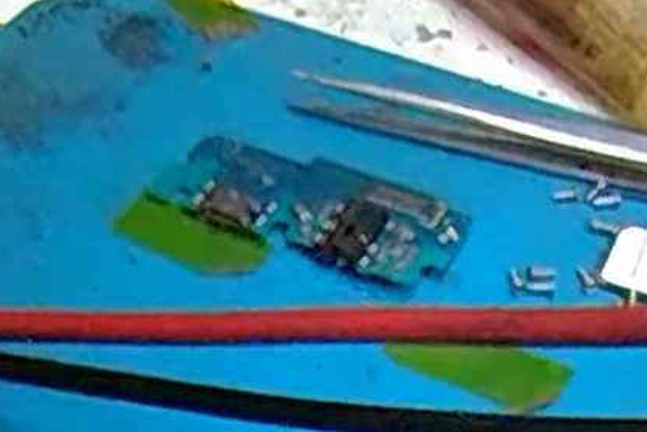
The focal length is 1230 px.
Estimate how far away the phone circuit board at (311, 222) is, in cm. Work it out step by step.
Opposite edges: (170, 170), (453, 265)
True span ≈ 4.5 cm
Apparent span = √((453 − 170)² + (265 − 170)²) = 299 px
Depth = focal length × true span / apparent span = 1230 × 4.5 / 299 = 18.5 cm
